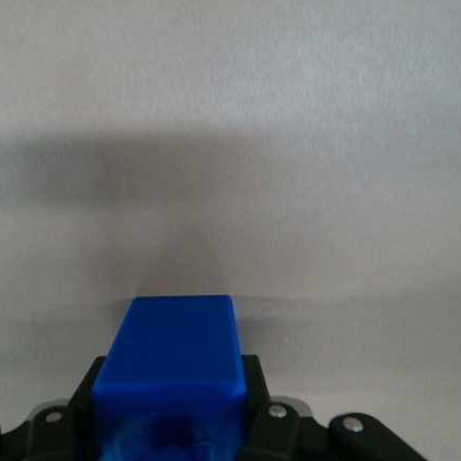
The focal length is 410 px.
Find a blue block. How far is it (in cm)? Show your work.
Pixel: (169, 392)
Edges: (93, 387), (245, 387)
Apparent size = 245 - 93 = 152 px
Real size ≈ 4.3 cm
Distance from the camera = focal length · real size / apparent size = 410 · 4.3 / 152 = 11.6 cm
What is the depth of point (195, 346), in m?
0.139
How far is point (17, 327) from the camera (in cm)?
19.0
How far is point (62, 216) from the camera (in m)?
0.177
